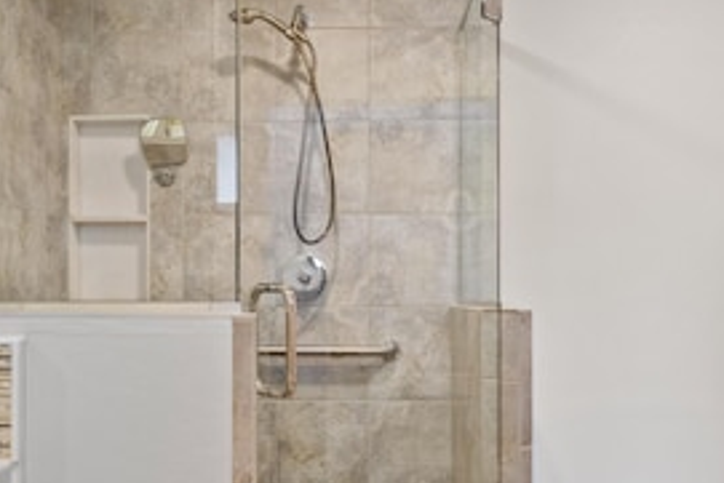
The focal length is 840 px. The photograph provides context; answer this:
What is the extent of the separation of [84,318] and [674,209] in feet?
7.43

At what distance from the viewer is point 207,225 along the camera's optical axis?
1.80 meters

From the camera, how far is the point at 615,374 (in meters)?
3.03

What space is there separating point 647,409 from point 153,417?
2.09 meters

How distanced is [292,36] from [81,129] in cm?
63

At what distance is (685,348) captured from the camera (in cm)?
304

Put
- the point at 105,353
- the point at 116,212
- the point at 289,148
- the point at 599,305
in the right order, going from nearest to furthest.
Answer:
the point at 105,353 < the point at 116,212 < the point at 289,148 < the point at 599,305

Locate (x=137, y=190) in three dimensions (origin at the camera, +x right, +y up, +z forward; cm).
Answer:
(-50, 11, 186)

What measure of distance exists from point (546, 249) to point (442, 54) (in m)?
0.92

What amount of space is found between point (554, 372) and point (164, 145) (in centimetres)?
177

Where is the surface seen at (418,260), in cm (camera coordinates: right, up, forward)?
(15, -6, 239)

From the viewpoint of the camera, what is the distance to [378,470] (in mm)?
2249

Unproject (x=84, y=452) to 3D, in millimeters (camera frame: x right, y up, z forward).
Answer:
(-519, -394, 1500)

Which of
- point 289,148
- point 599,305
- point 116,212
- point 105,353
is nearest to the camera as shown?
point 105,353

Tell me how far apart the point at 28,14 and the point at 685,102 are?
2.23 meters

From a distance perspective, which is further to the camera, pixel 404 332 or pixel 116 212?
pixel 404 332

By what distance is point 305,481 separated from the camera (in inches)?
81.4

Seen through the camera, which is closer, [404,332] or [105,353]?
[105,353]

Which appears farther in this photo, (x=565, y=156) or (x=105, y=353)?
(x=565, y=156)

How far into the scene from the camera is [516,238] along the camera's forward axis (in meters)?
3.06

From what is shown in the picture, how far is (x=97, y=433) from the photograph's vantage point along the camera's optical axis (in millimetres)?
1504

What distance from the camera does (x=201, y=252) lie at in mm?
1745

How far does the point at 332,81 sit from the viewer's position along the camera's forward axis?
2.34 m
